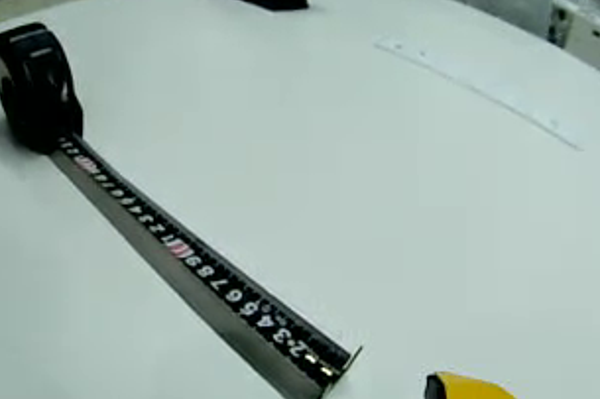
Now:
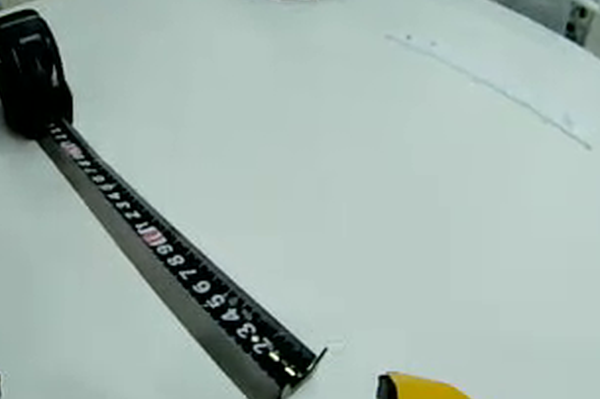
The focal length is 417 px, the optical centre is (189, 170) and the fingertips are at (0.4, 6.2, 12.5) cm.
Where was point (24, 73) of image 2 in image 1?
[35, 87]
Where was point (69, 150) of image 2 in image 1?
[83, 164]
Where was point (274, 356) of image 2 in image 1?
[310, 358]
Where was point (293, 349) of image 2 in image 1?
[328, 350]
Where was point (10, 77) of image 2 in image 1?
[20, 92]
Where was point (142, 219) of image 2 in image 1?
[167, 231]
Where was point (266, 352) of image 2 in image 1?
[303, 355]
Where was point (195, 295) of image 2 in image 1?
[229, 304]
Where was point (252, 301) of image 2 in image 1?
[285, 307]
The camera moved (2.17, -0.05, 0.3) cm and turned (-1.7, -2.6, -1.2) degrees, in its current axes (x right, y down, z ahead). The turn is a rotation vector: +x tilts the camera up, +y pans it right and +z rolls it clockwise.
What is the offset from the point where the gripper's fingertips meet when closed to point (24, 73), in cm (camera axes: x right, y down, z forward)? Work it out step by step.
In image 1: (35, 87)
Lens distortion: too large to triangulate
Estimated depth: about 27.2 cm
Right of the camera: about -11.6 cm
Down from the camera: about -6.8 cm
Offset = (right, down, depth) - fingertips = (-11.6, -6.8, 27.2) - (0.4, 6.2, 12.5) = (-12.0, -13.0, 14.7) cm
Between the fingers? no
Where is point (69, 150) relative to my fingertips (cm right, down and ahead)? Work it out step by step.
In image 1: (83, 164)
Lens distortion: small
Without the rotation = (83, 164) rotated by (1.7, 2.6, 1.2) degrees = (103, 150)
Parallax in x = 103 - 69 = 34 px
Pixels from centre = 103 - 189 = -86 px
Depth = (focal length * move right - pixels from centre * move ahead) / parallax = (417 * 2.17 - (-86) * 0.3) / 34 = (904.89 - (-25.8)) / 34 = 930.69 / 34 = 27.4 cm
Right of the camera: about -8.1 cm
Down from the camera: about -1.4 cm
Offset = (right, down, depth) - fingertips = (-8.1, -1.4, 27.4) - (0.4, 6.2, 12.5) = (-8.5, -7.6, 14.9) cm
Between the fingers? no
